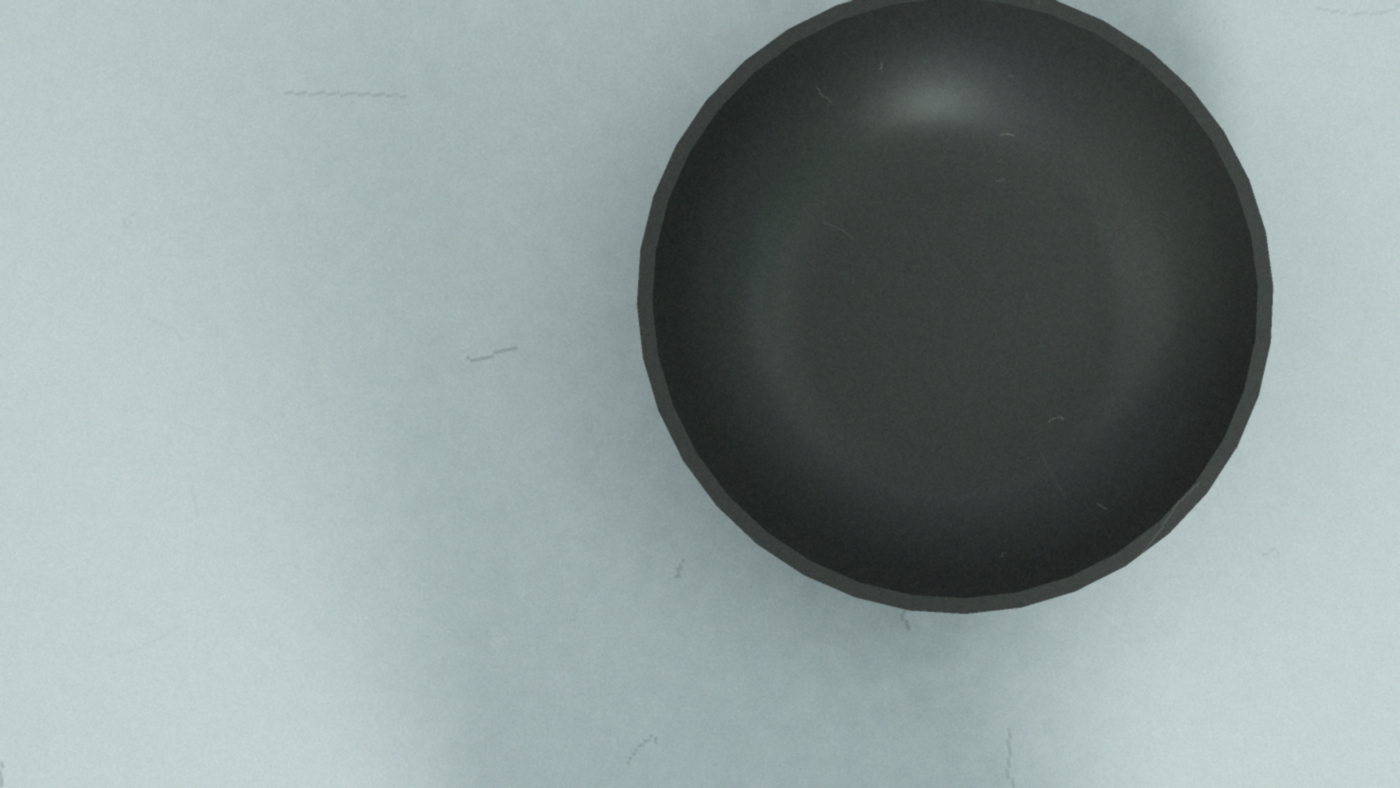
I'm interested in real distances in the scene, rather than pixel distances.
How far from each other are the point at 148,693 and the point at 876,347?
0.525 feet

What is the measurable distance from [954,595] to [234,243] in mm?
162

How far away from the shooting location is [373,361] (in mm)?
652

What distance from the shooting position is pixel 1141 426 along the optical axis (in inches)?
25.09

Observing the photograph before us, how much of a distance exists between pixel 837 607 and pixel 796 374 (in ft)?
0.154

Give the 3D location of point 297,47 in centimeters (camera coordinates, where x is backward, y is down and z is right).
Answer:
(-65.9, -7.0, -8.2)

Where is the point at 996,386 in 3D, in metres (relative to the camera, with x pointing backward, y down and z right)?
(-0.646, -0.001, 0.059)

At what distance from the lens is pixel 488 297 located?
653mm

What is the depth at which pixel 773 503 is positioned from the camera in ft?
2.060

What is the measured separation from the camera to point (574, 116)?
2.154ft

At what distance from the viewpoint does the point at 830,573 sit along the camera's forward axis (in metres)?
0.618

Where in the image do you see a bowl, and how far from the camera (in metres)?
(955, 300), 0.648 metres

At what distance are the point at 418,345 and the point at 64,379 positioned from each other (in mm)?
71

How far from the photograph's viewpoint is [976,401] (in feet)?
2.117

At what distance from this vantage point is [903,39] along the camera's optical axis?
63.7cm
